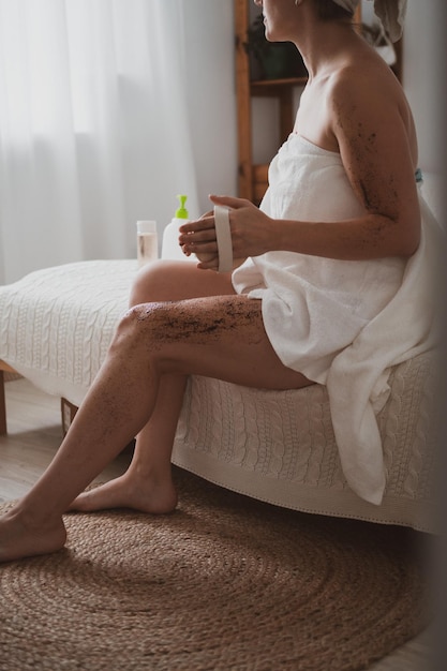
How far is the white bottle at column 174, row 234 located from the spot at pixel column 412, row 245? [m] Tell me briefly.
Roughly 1.00 meters in a straight line.

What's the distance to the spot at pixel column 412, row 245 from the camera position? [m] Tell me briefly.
2.37 meters.

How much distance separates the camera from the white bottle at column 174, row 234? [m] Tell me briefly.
3.26 meters, roughly.

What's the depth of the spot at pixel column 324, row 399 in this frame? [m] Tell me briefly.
Estimated at 2.40 meters.

